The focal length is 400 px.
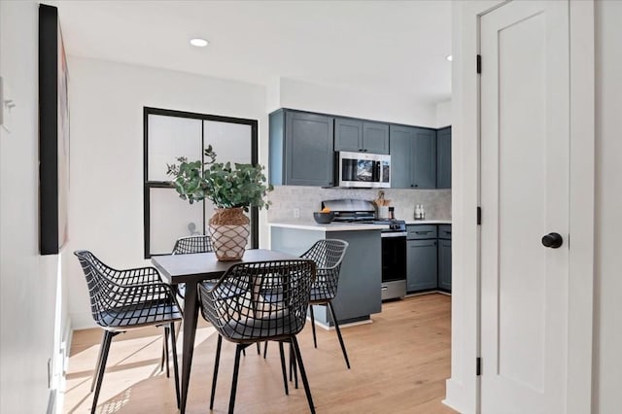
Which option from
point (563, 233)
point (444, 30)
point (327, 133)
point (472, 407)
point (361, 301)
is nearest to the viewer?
point (563, 233)

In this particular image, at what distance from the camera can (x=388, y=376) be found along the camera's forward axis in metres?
2.73

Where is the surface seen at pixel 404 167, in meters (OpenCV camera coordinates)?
(1.29, -0.54, 5.49)

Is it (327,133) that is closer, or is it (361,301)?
(361,301)

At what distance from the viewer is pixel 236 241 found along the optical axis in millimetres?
2480

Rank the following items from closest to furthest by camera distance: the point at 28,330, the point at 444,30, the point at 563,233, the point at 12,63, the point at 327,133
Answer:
the point at 12,63, the point at 28,330, the point at 563,233, the point at 444,30, the point at 327,133

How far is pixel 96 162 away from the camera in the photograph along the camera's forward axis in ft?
12.7

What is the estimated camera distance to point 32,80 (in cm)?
157

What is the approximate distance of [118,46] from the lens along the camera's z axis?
3.56 metres

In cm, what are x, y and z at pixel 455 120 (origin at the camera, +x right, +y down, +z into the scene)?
(84, -50, 232)

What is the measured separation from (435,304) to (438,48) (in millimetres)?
2807

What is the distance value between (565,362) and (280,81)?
12.2 feet

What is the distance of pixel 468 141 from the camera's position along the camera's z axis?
2.21 m

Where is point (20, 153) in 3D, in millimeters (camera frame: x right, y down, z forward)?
(-959, -178, 1322)

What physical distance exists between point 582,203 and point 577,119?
1.18 ft

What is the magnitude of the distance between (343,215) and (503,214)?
10.4 feet

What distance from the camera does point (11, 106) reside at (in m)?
1.08

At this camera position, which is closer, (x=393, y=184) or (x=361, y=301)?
(x=361, y=301)

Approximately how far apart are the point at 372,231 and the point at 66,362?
277 cm

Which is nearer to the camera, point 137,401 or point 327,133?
point 137,401

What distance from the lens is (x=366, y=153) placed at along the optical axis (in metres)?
5.09

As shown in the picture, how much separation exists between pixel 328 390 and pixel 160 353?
4.76 feet

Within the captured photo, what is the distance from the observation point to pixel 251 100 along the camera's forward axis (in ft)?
15.4
